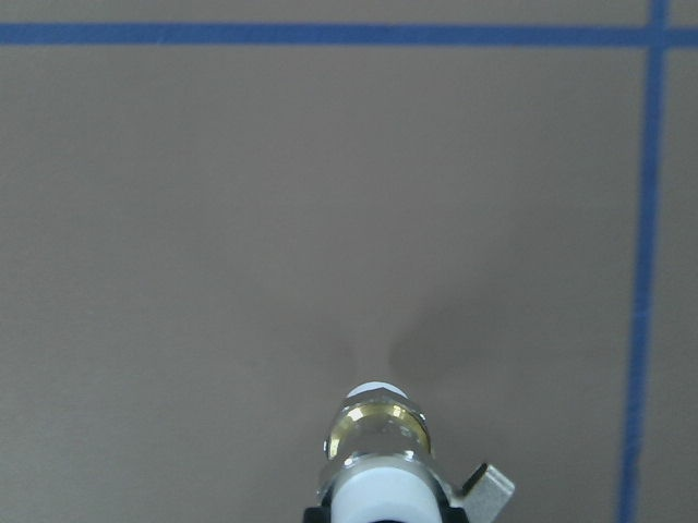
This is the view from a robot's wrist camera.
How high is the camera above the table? 0.256 m.
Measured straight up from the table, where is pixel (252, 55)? 0.000 m.
